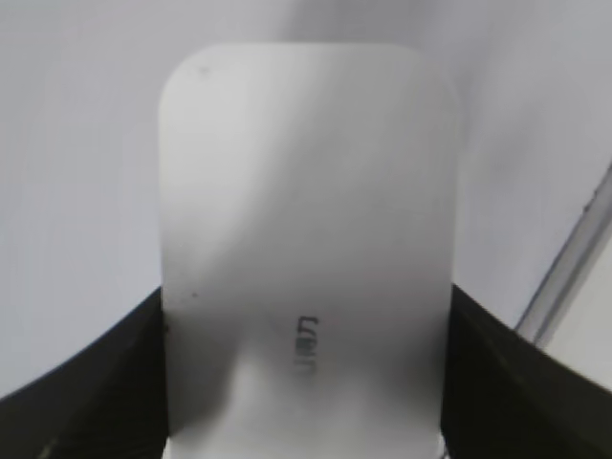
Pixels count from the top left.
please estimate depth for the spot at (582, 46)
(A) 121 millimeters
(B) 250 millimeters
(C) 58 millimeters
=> (B) 250 millimeters
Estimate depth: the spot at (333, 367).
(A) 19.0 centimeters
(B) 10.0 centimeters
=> (B) 10.0 centimeters
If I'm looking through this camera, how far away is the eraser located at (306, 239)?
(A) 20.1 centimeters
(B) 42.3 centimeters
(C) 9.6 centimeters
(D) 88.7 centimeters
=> (C) 9.6 centimeters
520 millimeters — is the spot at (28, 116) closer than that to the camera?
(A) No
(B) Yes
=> (B) Yes
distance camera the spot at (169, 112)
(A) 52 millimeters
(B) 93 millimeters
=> (B) 93 millimeters
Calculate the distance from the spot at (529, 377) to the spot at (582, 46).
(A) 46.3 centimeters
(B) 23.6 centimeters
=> (B) 23.6 centimeters
